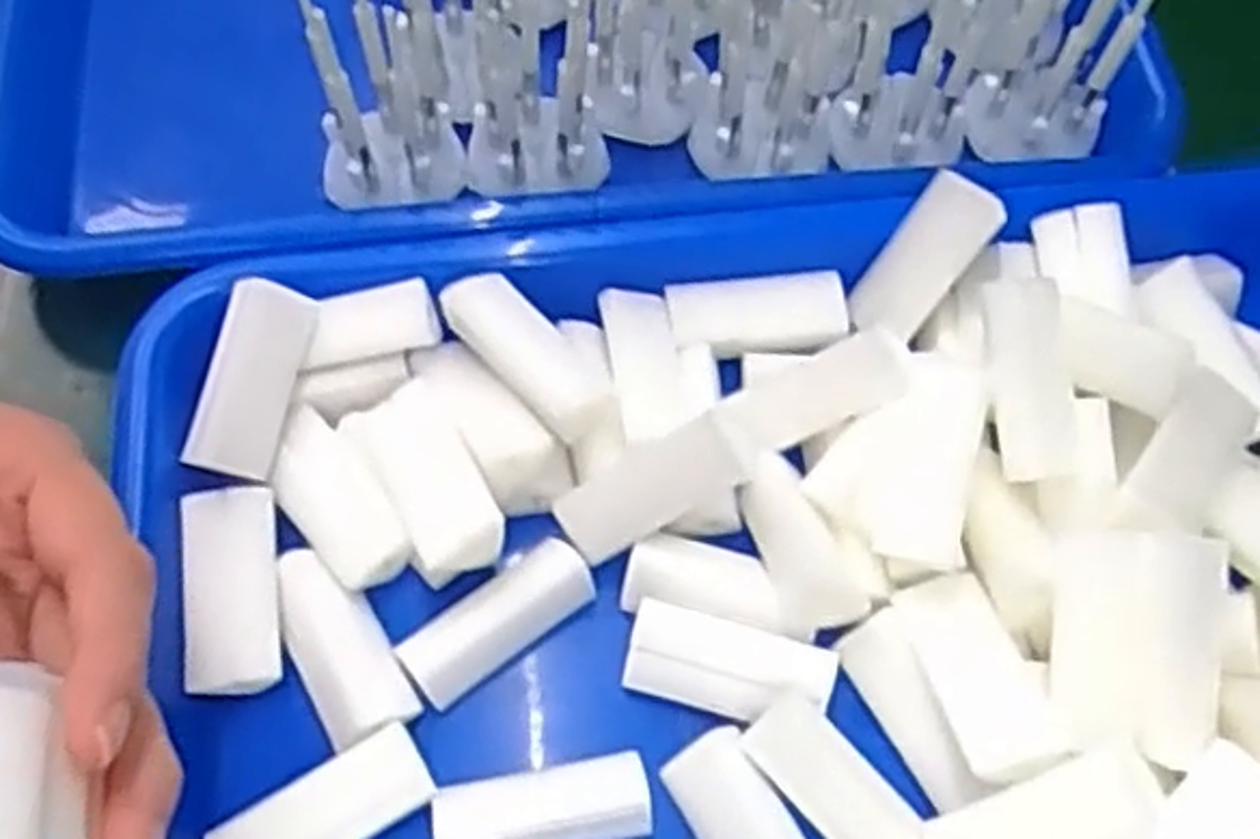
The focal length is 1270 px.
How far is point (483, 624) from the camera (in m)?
0.29
